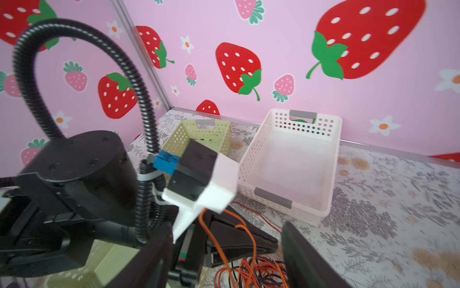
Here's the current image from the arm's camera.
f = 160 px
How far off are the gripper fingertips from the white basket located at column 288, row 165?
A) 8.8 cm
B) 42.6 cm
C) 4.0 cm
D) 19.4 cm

B

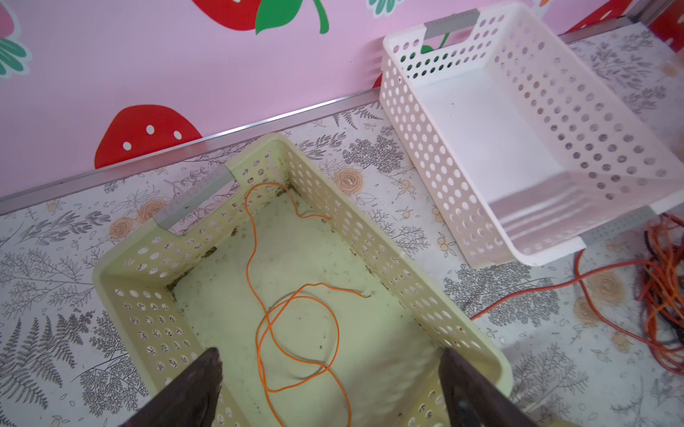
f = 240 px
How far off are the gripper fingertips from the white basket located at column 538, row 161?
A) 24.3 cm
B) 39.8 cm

B

